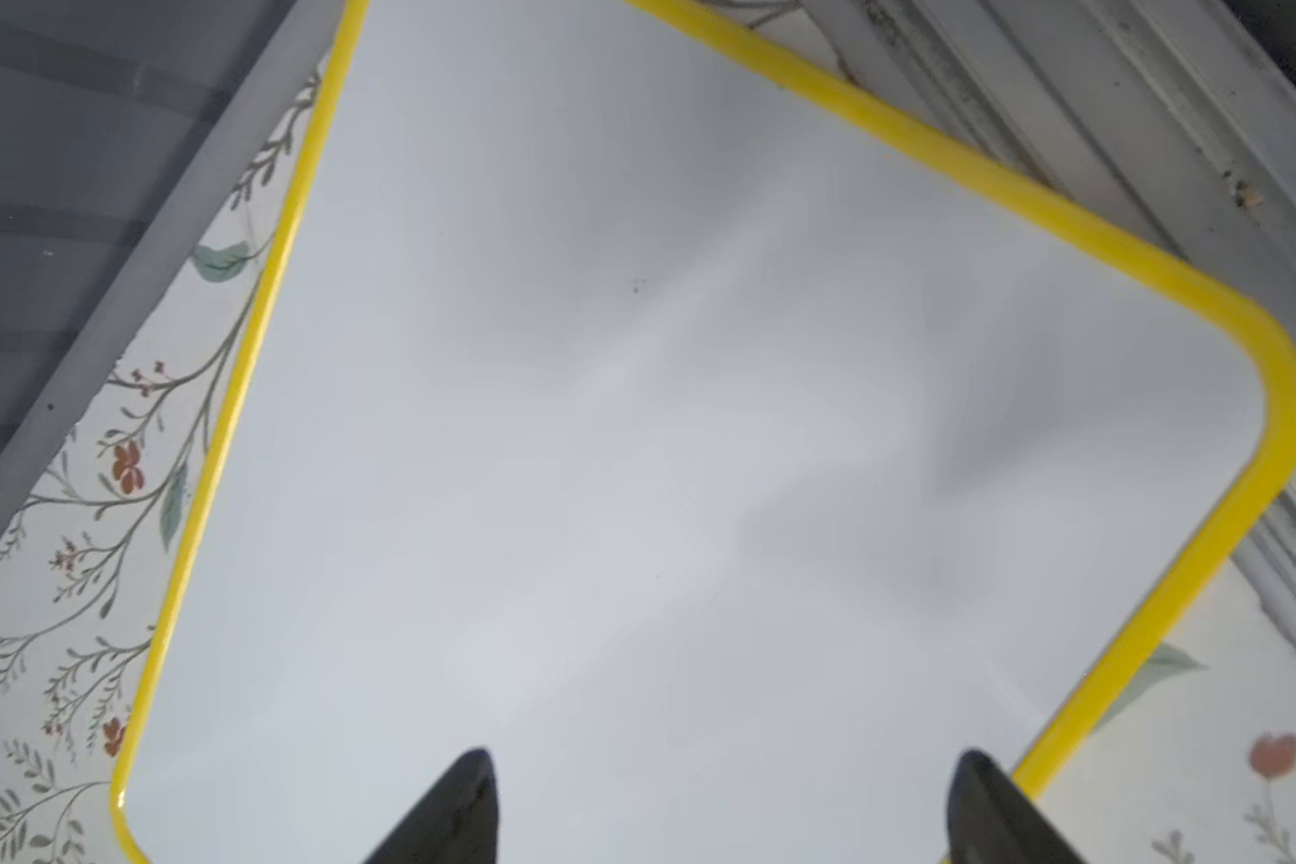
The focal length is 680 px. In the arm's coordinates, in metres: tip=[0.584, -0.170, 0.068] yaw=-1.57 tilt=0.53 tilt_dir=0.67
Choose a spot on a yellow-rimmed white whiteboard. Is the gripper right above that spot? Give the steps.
Yellow-rimmed white whiteboard: pixel (736, 438)
Spot straight below the gripper: (810, 662)
Gap right in the picture ~ -0.015 m
Gap up in the picture ~ 0.043 m
Picture right, in the arm's axes = (cos(yaw), sin(yaw)) = (cos(-1.57), sin(-1.57)) = (0.001, -1.000)
Picture up, in the arm's axes = (-sin(yaw), cos(yaw)) = (1.000, 0.001)
Move = gap right * picture right + gap up * picture up = -0.015 * (0.001, -1.000) + 0.043 * (1.000, 0.001) = (0.043, 0.015) m
New position = tip + move = (0.584, -0.170) + (0.043, 0.015) = (0.627, -0.155) m
Length of the move = sqrt(0.043**2 + 0.015**2) = 0.046 m
Lined up (within 0.02 m)? 0.046 >= 0.02, so no
